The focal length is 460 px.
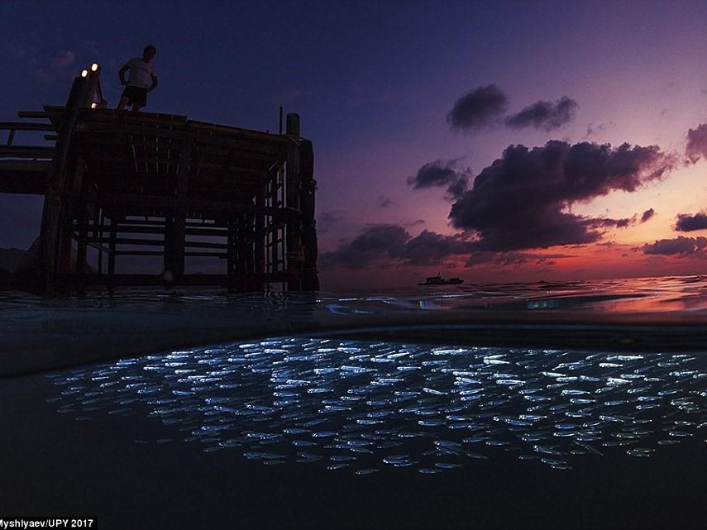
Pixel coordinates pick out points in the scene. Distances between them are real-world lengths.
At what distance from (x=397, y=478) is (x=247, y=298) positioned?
15.2 ft

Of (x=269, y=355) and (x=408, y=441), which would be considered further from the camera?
(x=269, y=355)

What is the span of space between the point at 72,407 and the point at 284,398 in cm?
229

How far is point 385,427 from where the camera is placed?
14.5 feet

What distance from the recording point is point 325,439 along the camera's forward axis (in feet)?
13.7

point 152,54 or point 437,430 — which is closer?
point 437,430

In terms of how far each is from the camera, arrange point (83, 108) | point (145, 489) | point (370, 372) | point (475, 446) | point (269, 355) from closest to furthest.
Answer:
point (145, 489)
point (475, 446)
point (269, 355)
point (370, 372)
point (83, 108)

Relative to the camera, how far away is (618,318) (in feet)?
12.6

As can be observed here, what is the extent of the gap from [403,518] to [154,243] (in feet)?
41.0

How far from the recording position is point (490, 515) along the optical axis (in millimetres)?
2804

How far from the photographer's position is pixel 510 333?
428 cm

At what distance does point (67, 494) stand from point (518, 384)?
553cm

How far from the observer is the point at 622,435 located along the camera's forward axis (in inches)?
171

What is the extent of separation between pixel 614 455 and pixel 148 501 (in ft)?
11.6

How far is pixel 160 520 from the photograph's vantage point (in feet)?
8.88

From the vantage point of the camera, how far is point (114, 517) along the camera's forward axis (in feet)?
8.89

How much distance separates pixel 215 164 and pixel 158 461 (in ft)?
29.8

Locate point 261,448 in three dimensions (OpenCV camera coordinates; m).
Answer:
(-0.75, 1.51, 3.79)

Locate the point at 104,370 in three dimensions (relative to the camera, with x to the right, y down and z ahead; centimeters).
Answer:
(-295, 125, 544)

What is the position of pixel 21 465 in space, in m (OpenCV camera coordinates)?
(-2.37, 1.43, 3.29)

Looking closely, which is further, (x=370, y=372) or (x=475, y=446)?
(x=370, y=372)

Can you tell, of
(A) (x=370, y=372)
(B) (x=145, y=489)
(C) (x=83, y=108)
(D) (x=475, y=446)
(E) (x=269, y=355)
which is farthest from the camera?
(C) (x=83, y=108)

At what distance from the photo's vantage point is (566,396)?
20.7 feet
